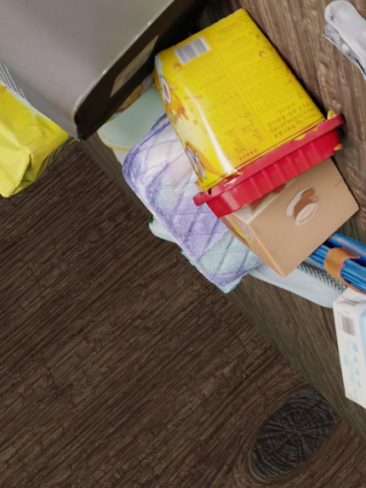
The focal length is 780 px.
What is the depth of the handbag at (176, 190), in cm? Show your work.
Edges: (140, 140), (235, 285)
True size parallel to the image plane: about 17.2 cm
Apparent size = sqrt((235 - 140)^2 + (285 - 140)^2) = 173 px
Distance = focal length * true size / apparent size = 780 * 17.2 / 173 = 77.5 cm
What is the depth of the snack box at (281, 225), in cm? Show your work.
Edges: (247, 247), (349, 188)
True size parallel to the image plane: about 10.4 cm
Apparent size = sqrt((349 - 247)^2 + (247 - 188)^2) = 118 px
Distance = focal length * true size / apparent size = 780 * 10.4 / 118 = 68.7 cm
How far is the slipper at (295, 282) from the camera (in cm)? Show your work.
Edges: (154, 218), (339, 295)
True size parallel to the image plane: about 23.4 cm
Apparent size = sqrt((339 - 154)^2 + (295 - 218)^2) = 200 px
Distance = focal length * true size / apparent size = 780 * 23.4 / 200 = 91.3 cm
